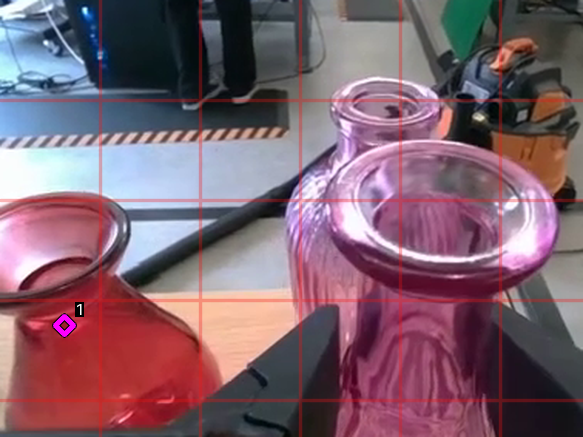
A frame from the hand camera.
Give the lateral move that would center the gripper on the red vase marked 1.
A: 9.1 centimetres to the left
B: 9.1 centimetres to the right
A
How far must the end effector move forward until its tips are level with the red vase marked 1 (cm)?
2.0 centimetres.
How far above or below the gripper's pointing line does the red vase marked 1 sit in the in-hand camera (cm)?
1.2 centimetres down.
